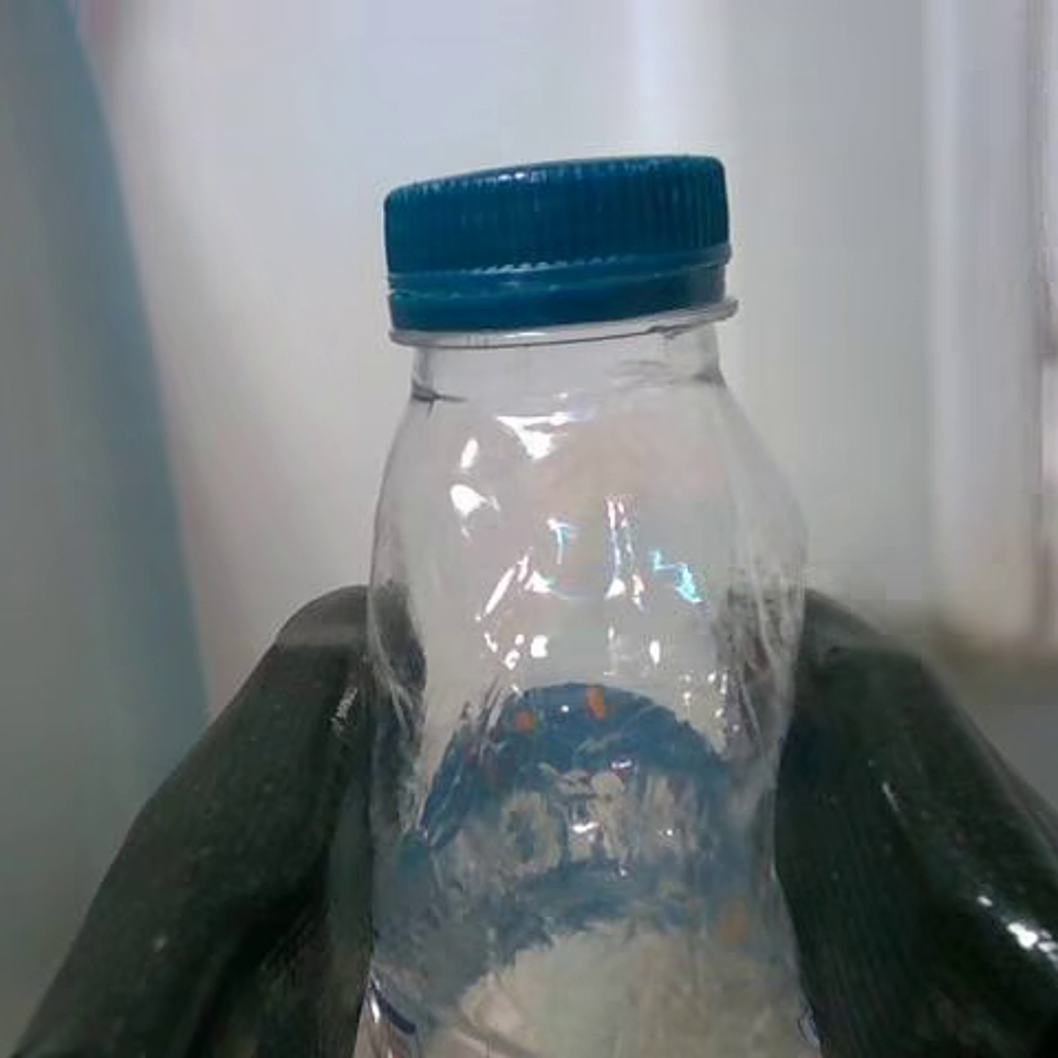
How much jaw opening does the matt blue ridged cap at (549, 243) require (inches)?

roughly 0.4 inches

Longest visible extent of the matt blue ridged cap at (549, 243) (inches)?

I'd put the matt blue ridged cap at (549, 243) at 1.0 inches.

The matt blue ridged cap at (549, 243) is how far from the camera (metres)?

It's 0.065 metres away.

